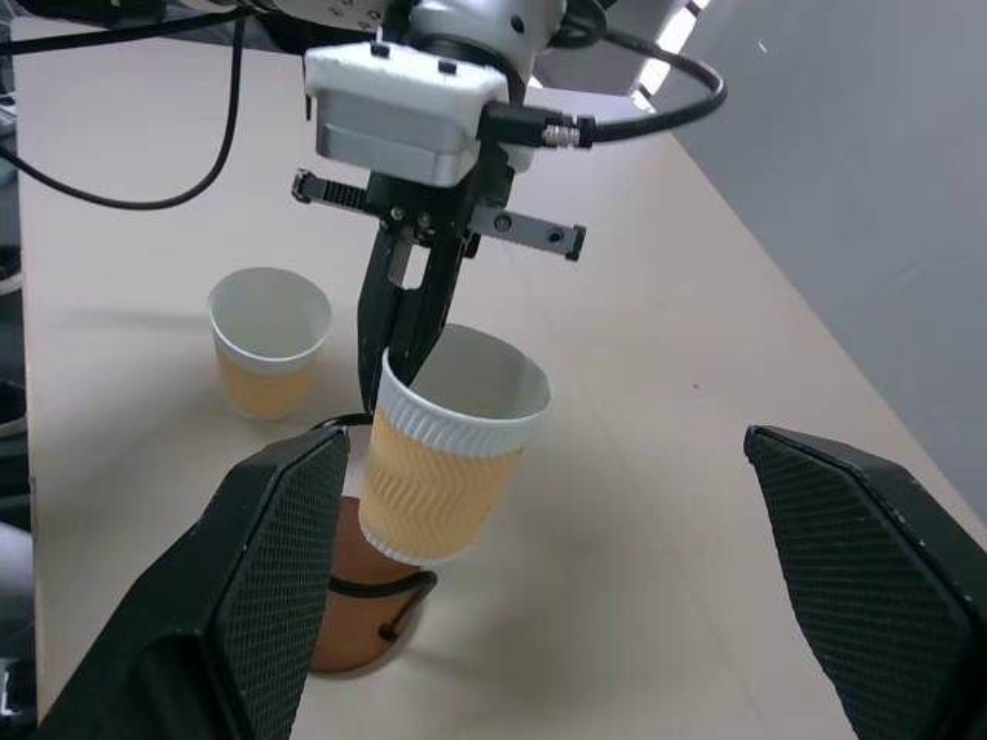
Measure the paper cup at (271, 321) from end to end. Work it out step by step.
Real span ≈ 9.6 cm
Endpoints: (263, 269), (286, 414)
Span in the image = √((286 - 263)² + (414 - 269)²) = 147 px
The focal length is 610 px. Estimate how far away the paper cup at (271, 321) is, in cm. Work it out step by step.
Distance = focal length × real span / span in the image = 610 × 9.6 / 147 = 39.8 cm
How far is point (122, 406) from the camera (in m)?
0.388
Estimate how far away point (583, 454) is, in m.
0.482
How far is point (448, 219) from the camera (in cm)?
22.3
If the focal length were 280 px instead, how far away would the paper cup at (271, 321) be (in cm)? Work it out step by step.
Distance = focal length × real span / span in the image = 280 × 9.6 / 147 = 18.3 cm
